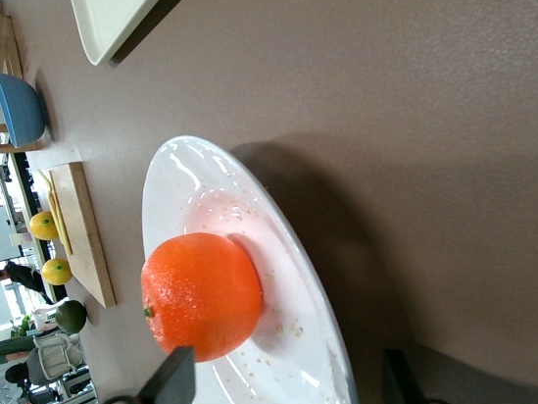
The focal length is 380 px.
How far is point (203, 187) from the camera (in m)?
0.225
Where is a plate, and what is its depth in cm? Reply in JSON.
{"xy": [277, 398], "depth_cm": 24.5}
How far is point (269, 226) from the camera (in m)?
0.201
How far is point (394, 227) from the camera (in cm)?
15.2
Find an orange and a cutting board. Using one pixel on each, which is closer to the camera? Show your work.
Orange: pixel (201, 286), depth ≈ 19.7 cm
Cutting board: pixel (88, 264), depth ≈ 63.1 cm
Compare the depths: 19.7 < 63.1
Closer to the camera: orange
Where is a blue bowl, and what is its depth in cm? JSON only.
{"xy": [21, 100], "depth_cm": 67.8}
